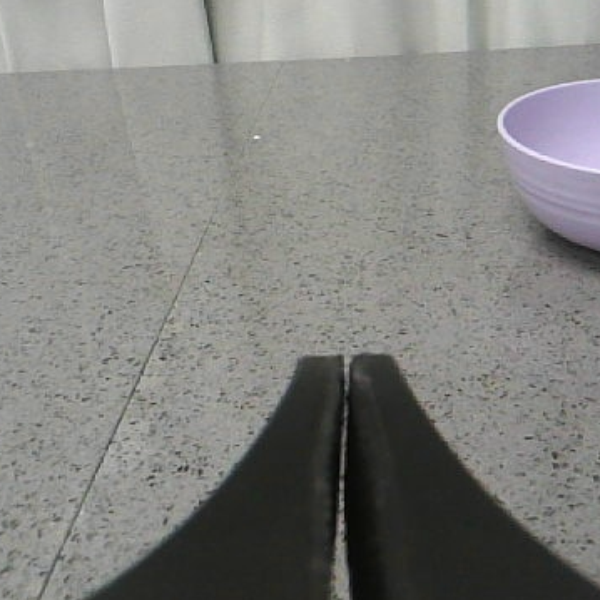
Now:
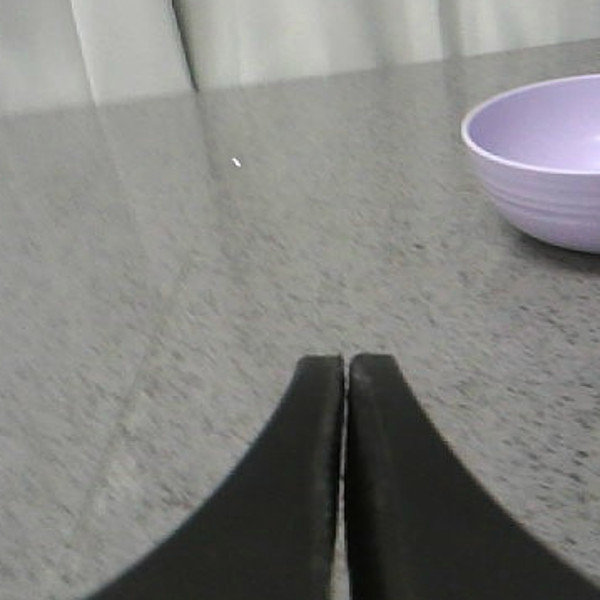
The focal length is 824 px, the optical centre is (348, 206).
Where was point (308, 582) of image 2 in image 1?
on the gripper
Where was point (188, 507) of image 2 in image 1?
[199, 475]
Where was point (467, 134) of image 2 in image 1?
[502, 127]
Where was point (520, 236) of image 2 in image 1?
[546, 234]
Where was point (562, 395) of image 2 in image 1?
[585, 396]
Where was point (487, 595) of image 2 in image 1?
on the gripper
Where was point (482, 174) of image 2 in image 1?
[512, 167]
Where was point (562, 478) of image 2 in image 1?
[583, 479]
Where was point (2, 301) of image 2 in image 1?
[15, 256]
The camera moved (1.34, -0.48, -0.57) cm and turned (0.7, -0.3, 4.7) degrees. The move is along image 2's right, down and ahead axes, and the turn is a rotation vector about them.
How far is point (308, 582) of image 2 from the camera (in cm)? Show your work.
Same point in image 1: it moves with the camera, so can't triangulate
Estimated depth ≈ 6.4 cm
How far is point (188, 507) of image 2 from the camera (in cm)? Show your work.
Same point in image 1: (199, 475)
Lens distortion: small
Corrected for the turn = (199, 475) rotated by (-0.7, 0.3, -4.7) degrees = (226, 497)
Shift in x = 226 - 188 = 38 px
Pixels from centre = 226 - 348 = -122 px
Depth = (focal length * move right - pixels from centre * move ahead) / shift = (824 * 1.34 - (-122) * (-0.57)) / 38 = (1104.16 - 69.54) / 38 = 1034.62 / 38 = 27.2 cm
